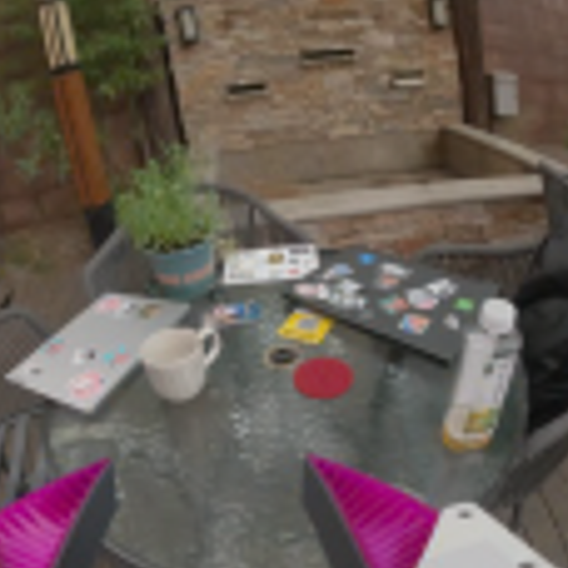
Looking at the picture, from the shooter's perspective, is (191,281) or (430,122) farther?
(430,122)

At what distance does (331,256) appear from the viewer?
3.108 feet

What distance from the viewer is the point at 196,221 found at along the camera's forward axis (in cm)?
82.5

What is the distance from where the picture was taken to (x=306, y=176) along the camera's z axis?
3751 millimetres

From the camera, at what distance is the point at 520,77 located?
3.669 metres

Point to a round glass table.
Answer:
(221, 485)

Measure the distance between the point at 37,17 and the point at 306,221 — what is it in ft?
8.062

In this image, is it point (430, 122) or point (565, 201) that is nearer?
point (565, 201)

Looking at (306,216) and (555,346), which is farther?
(306,216)

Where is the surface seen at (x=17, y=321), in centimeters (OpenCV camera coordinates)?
(-65.1, 9.2, 92.8)

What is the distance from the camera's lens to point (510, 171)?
279.9cm

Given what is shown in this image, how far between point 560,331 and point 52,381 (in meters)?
0.898

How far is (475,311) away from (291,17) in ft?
10.657

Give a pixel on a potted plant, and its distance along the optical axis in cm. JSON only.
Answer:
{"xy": [171, 221], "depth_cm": 80.1}

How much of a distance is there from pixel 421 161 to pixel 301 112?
4.023 ft

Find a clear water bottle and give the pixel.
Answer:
(480,376)

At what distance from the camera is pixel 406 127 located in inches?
144.29

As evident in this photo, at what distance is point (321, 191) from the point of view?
362.7 cm

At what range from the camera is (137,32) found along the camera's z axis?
2.571 meters

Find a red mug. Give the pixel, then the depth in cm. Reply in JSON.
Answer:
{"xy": [181, 366], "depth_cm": 56.9}

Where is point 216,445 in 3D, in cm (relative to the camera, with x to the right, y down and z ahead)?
(-8.2, 21.0, 53.2)
